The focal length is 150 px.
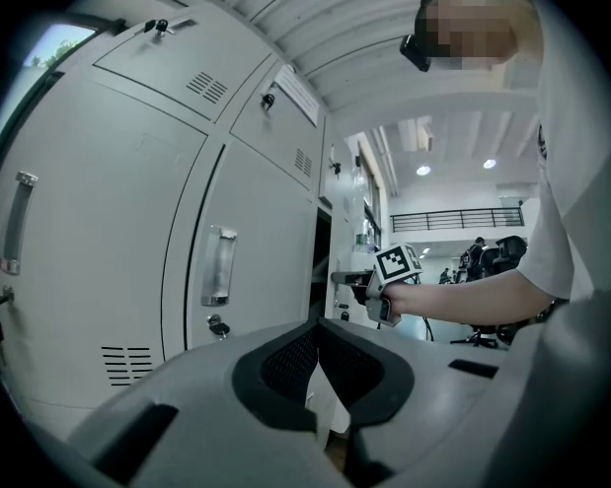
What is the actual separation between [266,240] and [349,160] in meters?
0.69

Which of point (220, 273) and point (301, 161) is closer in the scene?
point (220, 273)

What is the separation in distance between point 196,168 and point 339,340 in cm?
26.9

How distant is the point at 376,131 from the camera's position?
131.16 inches

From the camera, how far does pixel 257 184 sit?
25.8cm

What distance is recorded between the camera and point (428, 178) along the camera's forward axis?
181.05 inches

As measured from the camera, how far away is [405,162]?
166.66 inches

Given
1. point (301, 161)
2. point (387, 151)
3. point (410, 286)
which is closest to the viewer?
point (410, 286)

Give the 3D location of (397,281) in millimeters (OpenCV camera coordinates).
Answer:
(175, 72, 252)

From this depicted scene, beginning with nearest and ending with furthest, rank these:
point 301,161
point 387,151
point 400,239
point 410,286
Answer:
1. point 410,286
2. point 301,161
3. point 387,151
4. point 400,239

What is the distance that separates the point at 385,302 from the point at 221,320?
11.46 inches

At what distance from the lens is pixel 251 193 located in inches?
9.73

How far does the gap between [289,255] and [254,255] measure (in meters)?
0.09

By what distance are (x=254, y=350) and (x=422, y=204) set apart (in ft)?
22.47

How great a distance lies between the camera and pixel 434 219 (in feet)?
15.19

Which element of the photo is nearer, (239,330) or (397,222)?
(239,330)

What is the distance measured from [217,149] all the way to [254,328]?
0.31 m

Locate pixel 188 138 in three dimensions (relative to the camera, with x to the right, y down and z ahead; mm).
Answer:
(-177, -159, 164)

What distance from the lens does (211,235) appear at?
0.19 meters

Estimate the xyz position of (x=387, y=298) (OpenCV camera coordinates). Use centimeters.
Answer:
(16.1, 10.7, 26.1)

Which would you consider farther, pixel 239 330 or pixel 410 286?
pixel 410 286

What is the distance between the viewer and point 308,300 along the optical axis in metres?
0.37

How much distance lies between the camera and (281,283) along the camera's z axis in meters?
0.30
